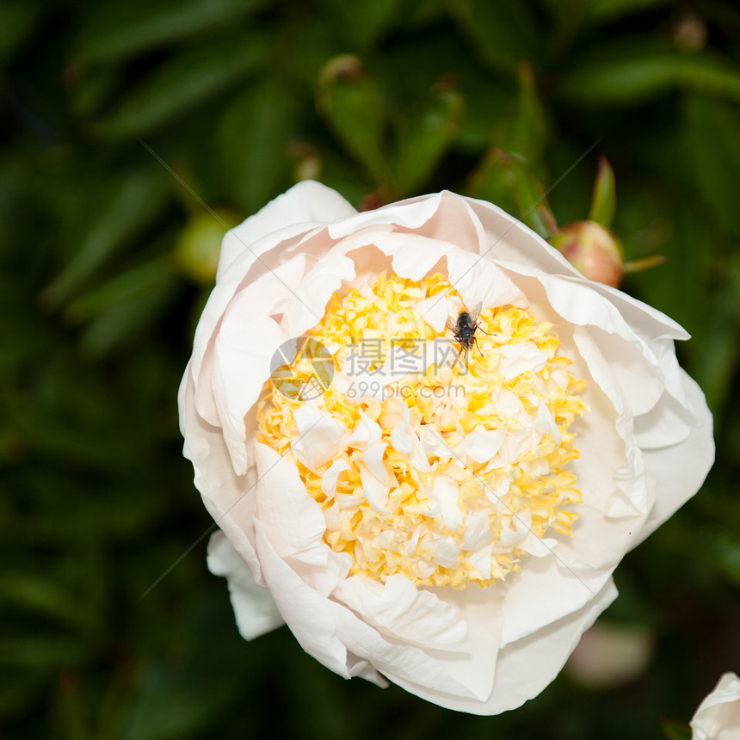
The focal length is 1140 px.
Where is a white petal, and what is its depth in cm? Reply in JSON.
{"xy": [681, 465], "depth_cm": 26.5}
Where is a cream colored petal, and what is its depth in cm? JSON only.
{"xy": [283, 219], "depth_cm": 25.2}
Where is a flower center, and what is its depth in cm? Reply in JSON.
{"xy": [433, 433], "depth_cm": 24.5}
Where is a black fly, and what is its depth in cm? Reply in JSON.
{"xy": [466, 329], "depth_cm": 24.8}
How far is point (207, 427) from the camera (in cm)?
25.2
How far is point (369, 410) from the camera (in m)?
0.24
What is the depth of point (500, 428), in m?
0.25
